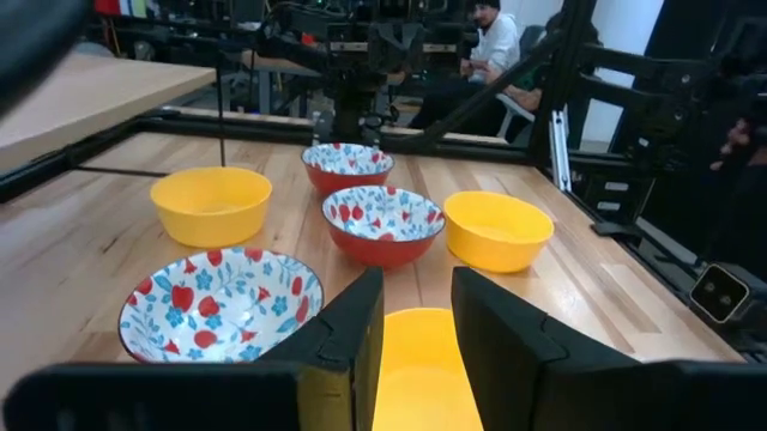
The gap from the gripper tips to the yellow mini bowl at (424, 400) is around 7.1 in.
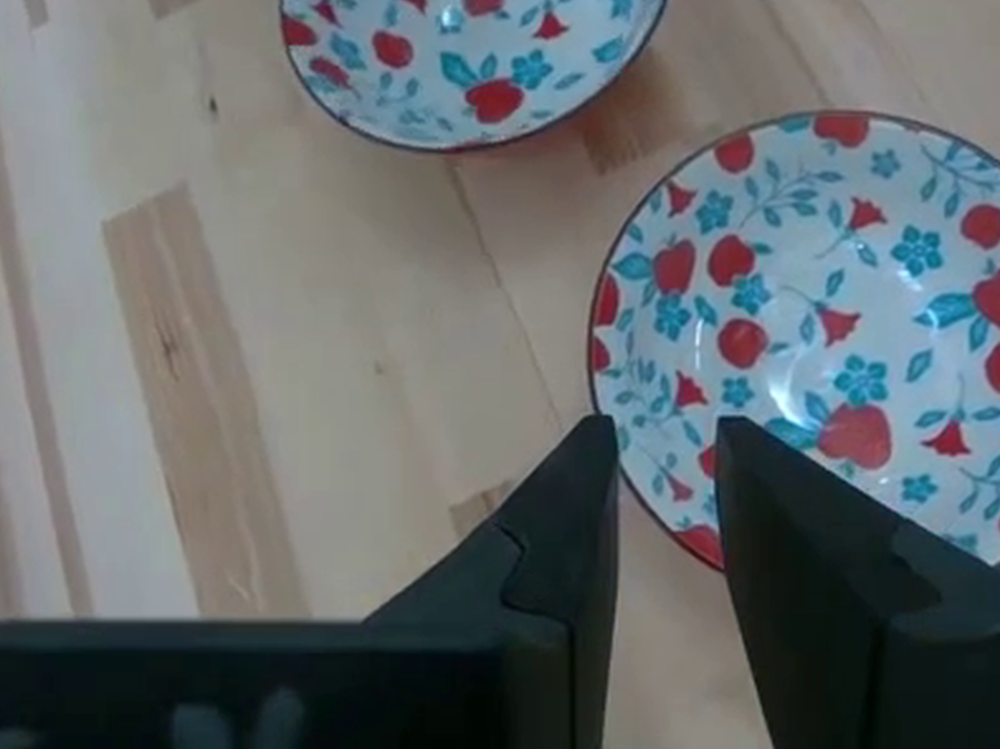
The gap from the gripper tips to the floral bowl at (844, 294) is around 5.8 in.
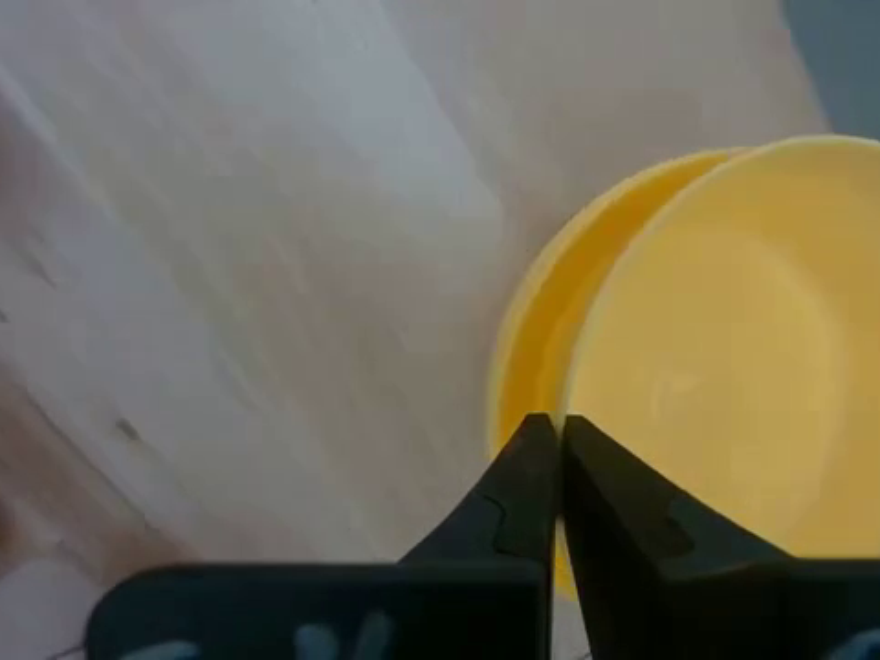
The gap from the gripper tips to the yellow mini bowl at (796, 347) is around 3.2 in.
